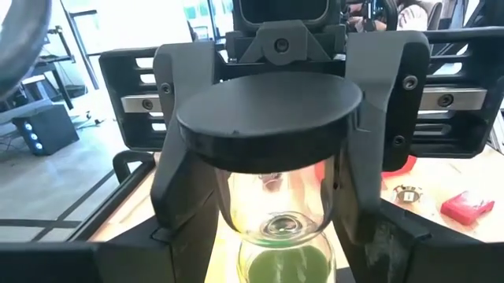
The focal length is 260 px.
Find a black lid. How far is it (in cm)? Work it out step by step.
Position in the image: (268, 118)
Edge pixels: (180, 129), (346, 117)
Apparent size = sqrt((346 - 180)^2 + (129 - 117)^2) = 166 px
Real size: about 4.3 cm
Distance from the camera = focal length * real size / apparent size = 260 * 4.3 / 166 = 6.7 cm
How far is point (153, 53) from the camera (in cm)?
12.0
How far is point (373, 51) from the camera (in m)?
0.091
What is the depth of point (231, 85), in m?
0.094
